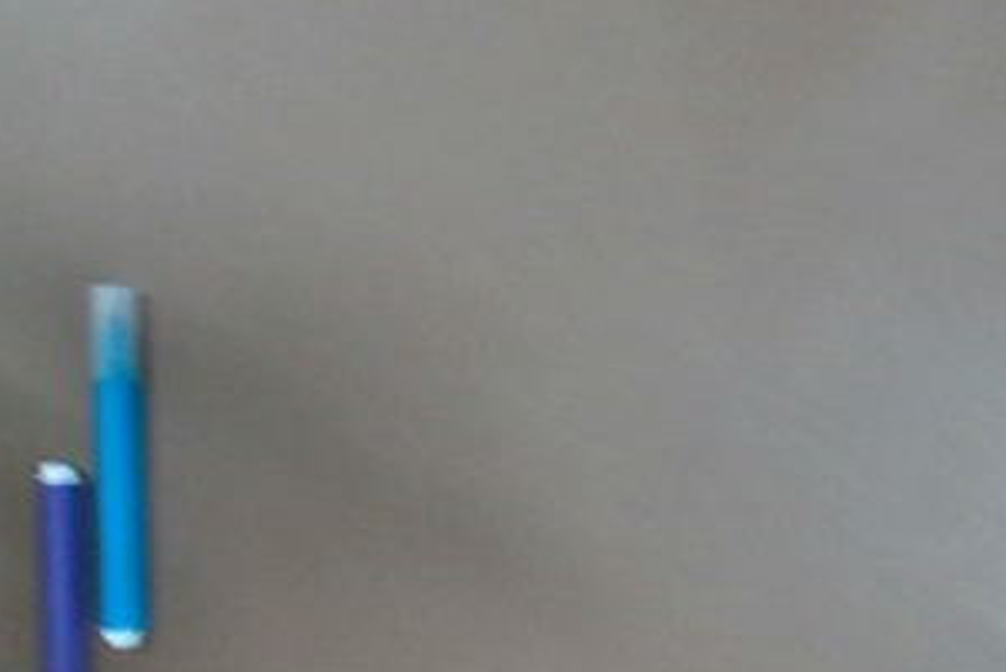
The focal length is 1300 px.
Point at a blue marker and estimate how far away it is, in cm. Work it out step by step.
Pixel: (115, 305)
Endpoints: (116, 288), (125, 646)
Size in the image = sqrt((125 - 116)^2 + (646 - 288)^2) = 358 px
Physical size ≈ 13.1 cm
Distance = focal length * physical size / size in the image = 1300 * 13.1 / 358 = 47.6 cm
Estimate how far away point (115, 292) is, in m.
0.474
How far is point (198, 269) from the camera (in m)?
0.474
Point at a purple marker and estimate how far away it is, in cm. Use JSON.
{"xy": [65, 499], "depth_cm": 47.1}
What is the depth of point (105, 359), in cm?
47.2
